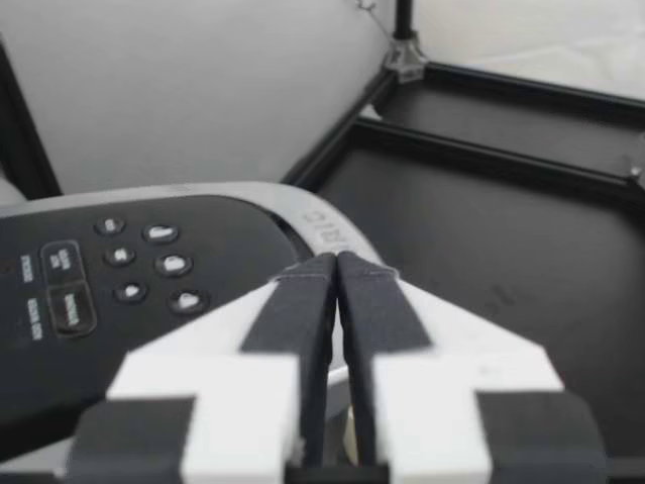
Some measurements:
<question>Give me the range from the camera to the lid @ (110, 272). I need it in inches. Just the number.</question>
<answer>7.0</answer>
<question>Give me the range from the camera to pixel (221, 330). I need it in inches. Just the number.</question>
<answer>3.0</answer>
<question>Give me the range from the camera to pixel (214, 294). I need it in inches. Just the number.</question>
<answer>6.9</answer>
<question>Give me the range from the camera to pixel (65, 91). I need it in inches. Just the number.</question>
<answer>14.8</answer>
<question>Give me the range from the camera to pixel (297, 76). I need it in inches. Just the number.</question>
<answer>23.1</answer>
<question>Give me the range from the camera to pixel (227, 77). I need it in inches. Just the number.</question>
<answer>19.7</answer>
